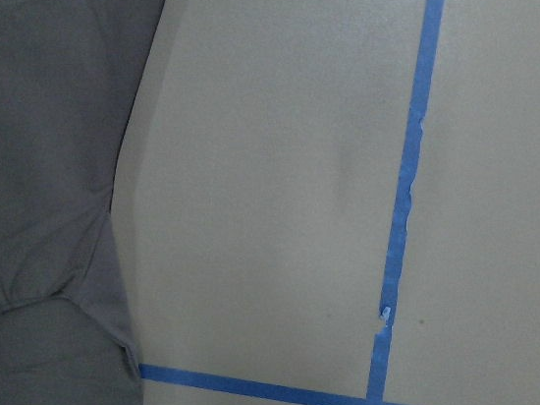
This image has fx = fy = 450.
40 cm: is the surface at (398, 5) farther than that from the camera?
Answer:
No
How far away does the surface at (465, 185) sit from the point where this was shot?
Answer:
27.0 cm
Estimate the camera's range to the surface at (39, 203).
Answer:
28.0 cm
The surface at (38, 260) to the surface at (398, 5), how far?
Answer:
26.8 cm
Distance of the surface at (38, 260) from the lens?
Answer:
28.0 cm
distance camera the surface at (181, 392)
Answer:
28.1 cm
What's the depth to the surface at (464, 336)?
Answer:
27.2 cm
